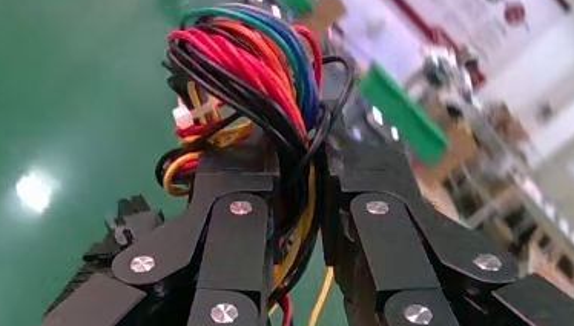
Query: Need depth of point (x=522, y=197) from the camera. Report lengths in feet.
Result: About 18.6 ft
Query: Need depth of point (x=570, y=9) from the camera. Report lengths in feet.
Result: About 20.2 ft
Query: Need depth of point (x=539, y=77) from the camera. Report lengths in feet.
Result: About 20.7 ft
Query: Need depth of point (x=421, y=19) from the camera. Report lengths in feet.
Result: About 19.8 ft
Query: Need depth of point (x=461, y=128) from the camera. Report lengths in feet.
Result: About 17.9 ft
